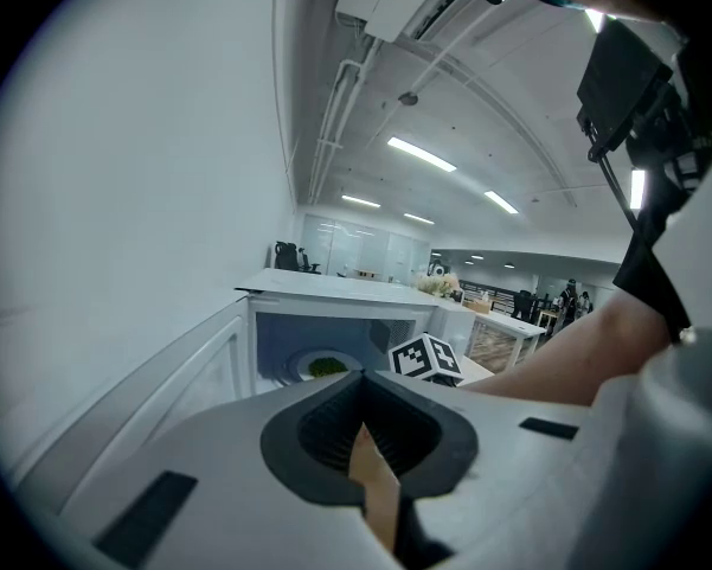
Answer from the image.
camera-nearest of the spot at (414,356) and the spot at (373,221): spot at (414,356)
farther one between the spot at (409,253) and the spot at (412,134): spot at (409,253)
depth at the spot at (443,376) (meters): 0.20
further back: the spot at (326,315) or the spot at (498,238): spot at (498,238)
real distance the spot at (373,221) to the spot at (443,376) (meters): 5.60
